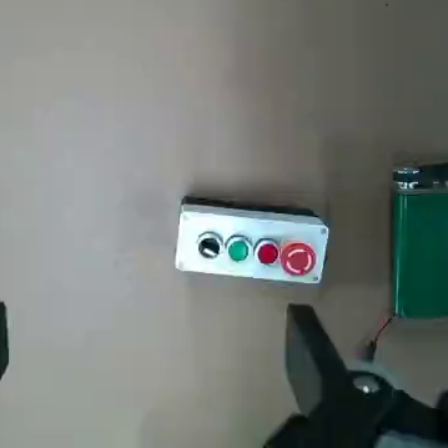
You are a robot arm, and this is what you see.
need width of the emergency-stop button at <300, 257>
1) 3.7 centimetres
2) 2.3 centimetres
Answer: 1) 3.7 centimetres
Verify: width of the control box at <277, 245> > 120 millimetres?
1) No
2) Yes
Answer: 1) No
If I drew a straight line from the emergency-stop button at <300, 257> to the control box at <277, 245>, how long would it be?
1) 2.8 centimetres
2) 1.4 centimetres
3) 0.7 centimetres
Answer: 1) 2.8 centimetres
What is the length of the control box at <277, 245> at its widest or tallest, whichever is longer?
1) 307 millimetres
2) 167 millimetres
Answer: 2) 167 millimetres
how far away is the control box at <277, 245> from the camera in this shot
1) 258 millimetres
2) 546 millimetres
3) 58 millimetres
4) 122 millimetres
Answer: 2) 546 millimetres
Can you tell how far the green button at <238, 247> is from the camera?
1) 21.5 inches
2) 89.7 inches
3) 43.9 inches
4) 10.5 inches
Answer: 1) 21.5 inches
